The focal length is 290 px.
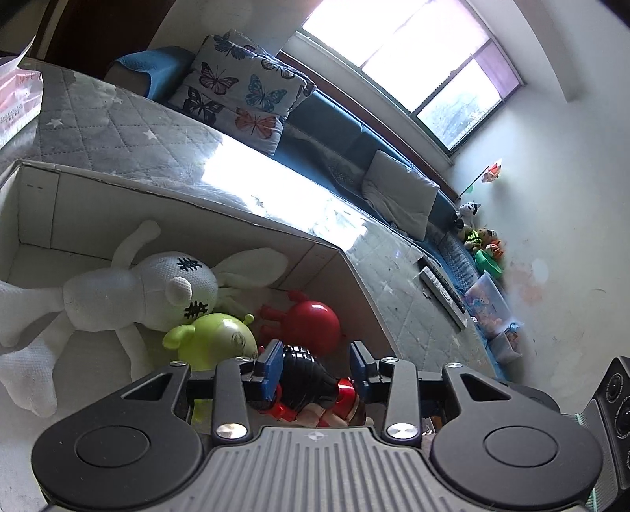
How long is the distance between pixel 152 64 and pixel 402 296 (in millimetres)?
1188

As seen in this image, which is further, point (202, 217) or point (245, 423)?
point (202, 217)

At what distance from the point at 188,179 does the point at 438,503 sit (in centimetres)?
35.1

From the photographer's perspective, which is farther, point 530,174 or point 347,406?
point 530,174

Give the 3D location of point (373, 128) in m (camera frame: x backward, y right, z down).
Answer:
(-2.024, 0.430, -1.140)

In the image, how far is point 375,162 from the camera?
1.854 meters

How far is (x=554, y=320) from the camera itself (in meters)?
1.523

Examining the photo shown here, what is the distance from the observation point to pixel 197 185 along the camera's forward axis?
1.006 ft

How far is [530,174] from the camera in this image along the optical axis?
1939 millimetres

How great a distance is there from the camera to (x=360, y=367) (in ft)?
0.377

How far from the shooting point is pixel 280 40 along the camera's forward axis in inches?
52.52

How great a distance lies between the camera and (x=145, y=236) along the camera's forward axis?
0.165 metres

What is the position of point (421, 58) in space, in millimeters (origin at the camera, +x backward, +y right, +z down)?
(-2053, 966, -2044)

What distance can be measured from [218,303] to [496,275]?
225.3 centimetres

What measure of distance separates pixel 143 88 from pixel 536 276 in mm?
2554

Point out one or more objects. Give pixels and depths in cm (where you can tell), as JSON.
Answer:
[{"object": "green toy", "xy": [221, 341], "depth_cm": 15.1}, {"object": "open cardboard box", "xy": [197, 195]}, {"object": "white plush rabbit", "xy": [134, 292], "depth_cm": 14.2}, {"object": "red toy", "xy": [315, 321], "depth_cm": 22.2}]

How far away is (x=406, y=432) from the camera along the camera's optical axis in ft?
0.200

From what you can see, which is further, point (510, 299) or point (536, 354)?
point (510, 299)
